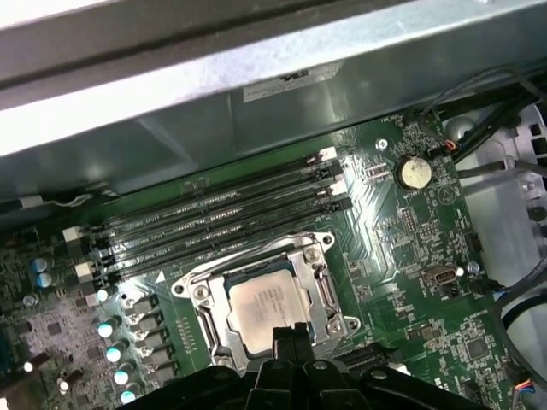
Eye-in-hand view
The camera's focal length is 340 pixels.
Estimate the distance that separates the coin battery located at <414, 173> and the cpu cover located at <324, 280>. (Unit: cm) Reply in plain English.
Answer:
A string stretched from the coin battery located at <414, 173> to the cpu cover located at <324, 280> would measure 8.7 centimetres.
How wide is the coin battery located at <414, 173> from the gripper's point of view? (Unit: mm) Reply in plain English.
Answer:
The real-world width of the coin battery located at <414, 173> is close to 23 millimetres.
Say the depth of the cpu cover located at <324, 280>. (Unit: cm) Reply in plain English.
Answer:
Relative to the camera, the cpu cover located at <324, 280> sits at a depth of 20.4 centimetres.
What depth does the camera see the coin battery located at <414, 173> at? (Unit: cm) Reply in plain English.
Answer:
The coin battery located at <414, 173> sits 21.1 centimetres from the camera.
